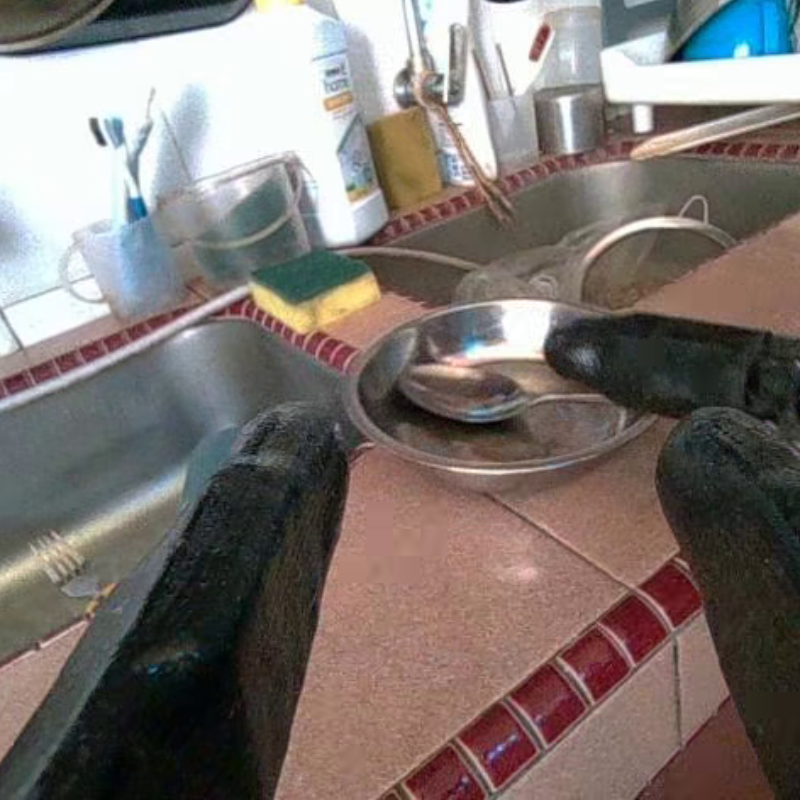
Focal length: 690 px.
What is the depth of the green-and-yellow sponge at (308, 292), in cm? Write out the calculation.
Actual size ≈ 9.0 cm
Opposite edges: (261, 308), (371, 271)
Size in the image = √((371 − 261)² + (308 − 271)²) = 116 px
Distance from the camera = focal length × actual size ÷ size in the image = 690 × 9.0 ÷ 116 = 53.5 cm
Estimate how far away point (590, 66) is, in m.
0.79
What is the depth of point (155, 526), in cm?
57.1
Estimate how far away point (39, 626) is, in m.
0.50
